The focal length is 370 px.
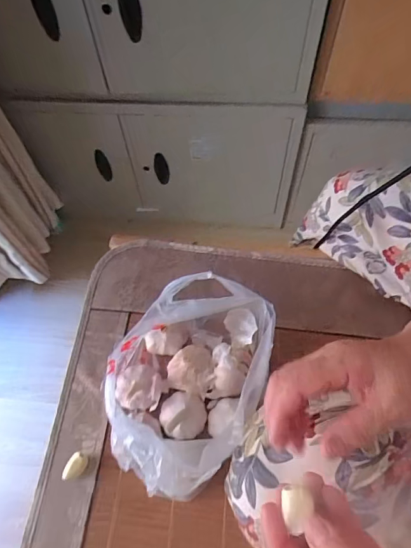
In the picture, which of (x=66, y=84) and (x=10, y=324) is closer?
(x=66, y=84)

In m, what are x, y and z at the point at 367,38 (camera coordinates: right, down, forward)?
(0.308, -0.448, 0.730)

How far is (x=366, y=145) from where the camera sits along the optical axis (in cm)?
92.8

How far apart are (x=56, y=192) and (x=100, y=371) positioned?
72.0cm

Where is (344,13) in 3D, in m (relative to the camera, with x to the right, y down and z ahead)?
(0.253, -0.474, 0.698)

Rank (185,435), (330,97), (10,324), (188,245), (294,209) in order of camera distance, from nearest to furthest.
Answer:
(185,435) → (188,245) → (330,97) → (10,324) → (294,209)

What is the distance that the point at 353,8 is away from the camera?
0.69 meters

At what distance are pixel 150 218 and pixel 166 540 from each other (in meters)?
0.90

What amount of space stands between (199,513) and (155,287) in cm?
28.6

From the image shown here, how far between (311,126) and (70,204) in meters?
0.68

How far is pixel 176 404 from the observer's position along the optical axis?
17.03 inches

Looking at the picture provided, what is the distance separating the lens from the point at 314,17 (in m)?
0.76

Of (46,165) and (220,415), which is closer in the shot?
(220,415)

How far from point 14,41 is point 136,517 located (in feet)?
2.93

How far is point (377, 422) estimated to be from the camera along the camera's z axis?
0.25m

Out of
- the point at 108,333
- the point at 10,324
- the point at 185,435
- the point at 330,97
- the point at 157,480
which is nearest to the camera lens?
the point at 157,480

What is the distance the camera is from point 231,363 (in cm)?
44.0

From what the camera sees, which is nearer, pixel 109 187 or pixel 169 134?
pixel 169 134

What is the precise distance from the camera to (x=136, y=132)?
902mm

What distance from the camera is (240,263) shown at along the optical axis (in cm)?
56.2

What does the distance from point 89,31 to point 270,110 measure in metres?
0.41

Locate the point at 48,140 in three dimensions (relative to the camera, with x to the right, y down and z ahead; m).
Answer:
(-0.383, -0.327, 0.918)

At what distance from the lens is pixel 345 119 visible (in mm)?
857
